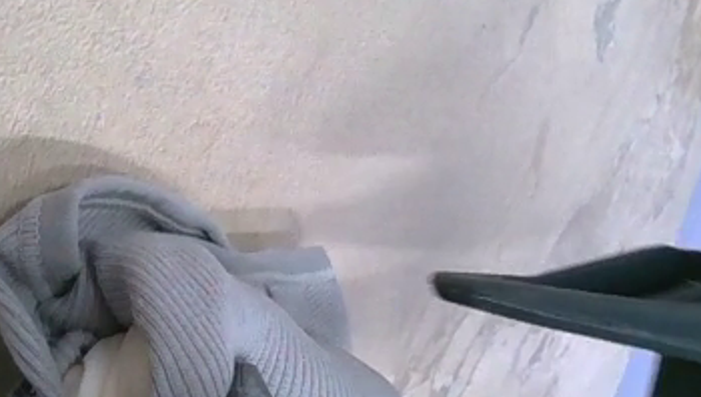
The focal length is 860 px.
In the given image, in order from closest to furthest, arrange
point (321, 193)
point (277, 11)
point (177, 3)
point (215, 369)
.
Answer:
1. point (215, 369)
2. point (177, 3)
3. point (277, 11)
4. point (321, 193)

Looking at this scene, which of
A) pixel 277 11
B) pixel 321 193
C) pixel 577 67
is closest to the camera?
pixel 277 11

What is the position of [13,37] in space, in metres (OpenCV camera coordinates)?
(-0.050, -0.024, 0.122)

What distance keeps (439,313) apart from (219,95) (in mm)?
168

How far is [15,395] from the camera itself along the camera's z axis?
11.8 centimetres

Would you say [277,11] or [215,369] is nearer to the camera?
[215,369]

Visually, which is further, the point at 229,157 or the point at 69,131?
the point at 229,157

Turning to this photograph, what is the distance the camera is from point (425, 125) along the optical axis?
0.828 ft

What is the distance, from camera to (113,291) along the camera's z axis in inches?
5.25

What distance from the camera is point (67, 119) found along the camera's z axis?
0.14m

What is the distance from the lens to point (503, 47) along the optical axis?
284 mm

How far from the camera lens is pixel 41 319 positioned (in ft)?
0.44

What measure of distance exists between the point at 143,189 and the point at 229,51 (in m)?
0.03

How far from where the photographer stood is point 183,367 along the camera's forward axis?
0.408 feet

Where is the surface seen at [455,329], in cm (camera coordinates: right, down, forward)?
(3.8, 5.0, 33.3)

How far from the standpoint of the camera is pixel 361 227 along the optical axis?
0.24 meters

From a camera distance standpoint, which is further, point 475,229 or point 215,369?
point 475,229

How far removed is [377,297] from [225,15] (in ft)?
0.41

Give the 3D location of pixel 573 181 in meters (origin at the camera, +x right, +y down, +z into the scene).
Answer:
(0.096, -0.007, 0.404)

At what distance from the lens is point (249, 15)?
0.17 meters

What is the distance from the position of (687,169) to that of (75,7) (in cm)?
57.2
